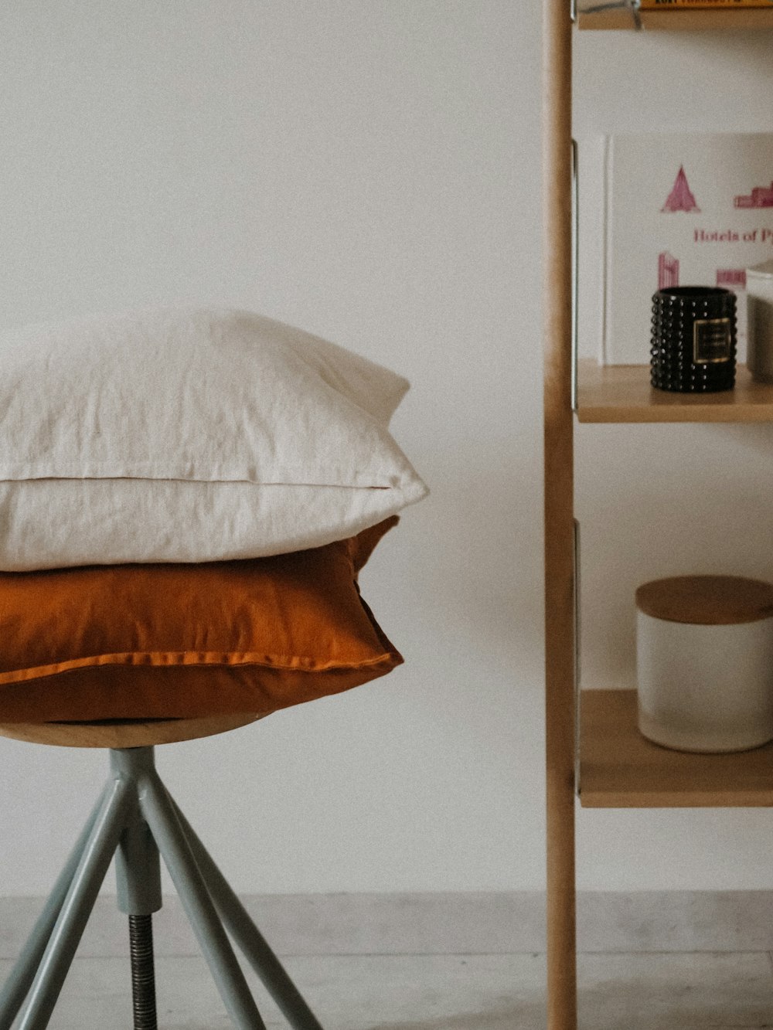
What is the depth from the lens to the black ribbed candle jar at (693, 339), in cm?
196.3
